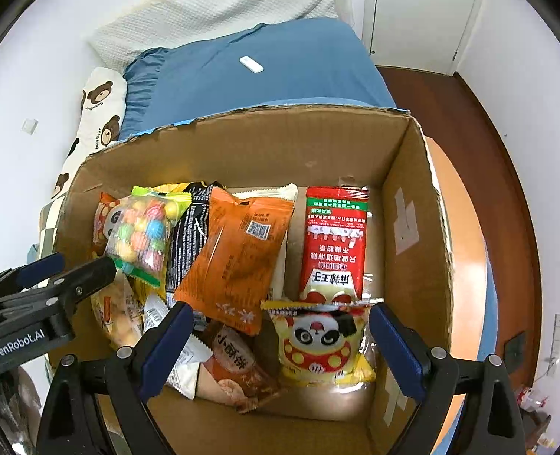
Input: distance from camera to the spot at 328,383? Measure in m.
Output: 0.152m.
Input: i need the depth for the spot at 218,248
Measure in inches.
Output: 7.1in.
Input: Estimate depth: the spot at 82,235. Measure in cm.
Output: 21.6cm.
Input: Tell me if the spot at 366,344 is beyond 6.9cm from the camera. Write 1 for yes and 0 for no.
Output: 1
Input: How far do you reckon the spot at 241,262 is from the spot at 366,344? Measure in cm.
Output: 13.0cm.
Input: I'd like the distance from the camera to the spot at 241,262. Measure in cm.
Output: 17.8cm.
